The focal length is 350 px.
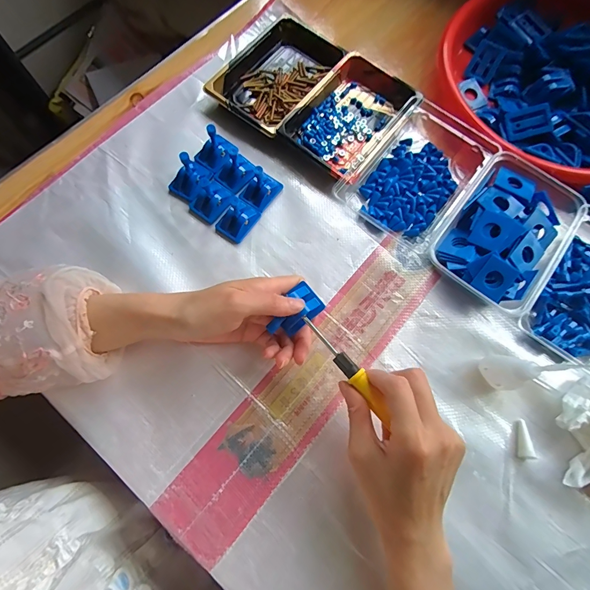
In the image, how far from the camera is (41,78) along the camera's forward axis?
0.988m

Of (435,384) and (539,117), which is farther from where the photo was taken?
(539,117)

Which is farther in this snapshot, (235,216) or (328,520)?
(235,216)

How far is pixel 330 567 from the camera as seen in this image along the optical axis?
11.90 inches

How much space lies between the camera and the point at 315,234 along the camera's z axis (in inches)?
15.41

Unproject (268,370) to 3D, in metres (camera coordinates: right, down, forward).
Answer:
(-0.026, 0.075, 0.345)

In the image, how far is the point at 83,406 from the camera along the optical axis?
32.0cm

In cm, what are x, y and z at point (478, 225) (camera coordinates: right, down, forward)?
(19.6, -7.4, 37.4)

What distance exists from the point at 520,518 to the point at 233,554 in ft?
0.841

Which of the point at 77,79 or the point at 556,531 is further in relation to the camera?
the point at 77,79

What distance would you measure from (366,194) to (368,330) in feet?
0.527

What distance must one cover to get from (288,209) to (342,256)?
3.30 inches

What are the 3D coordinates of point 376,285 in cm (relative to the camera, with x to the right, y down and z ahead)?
(8.8, -1.0, 37.5)

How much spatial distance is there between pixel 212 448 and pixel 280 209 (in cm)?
26.2

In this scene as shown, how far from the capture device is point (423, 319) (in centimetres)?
37.0

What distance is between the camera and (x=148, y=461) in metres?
0.316

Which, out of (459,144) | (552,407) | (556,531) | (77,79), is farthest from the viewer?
(77,79)

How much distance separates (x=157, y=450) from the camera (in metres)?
0.319

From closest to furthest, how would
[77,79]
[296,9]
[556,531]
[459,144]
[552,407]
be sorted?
[556,531], [552,407], [459,144], [296,9], [77,79]

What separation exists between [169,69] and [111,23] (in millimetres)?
782

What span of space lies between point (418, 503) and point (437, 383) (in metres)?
0.132

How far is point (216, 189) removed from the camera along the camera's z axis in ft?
1.290

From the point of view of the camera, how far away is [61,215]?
0.373 meters
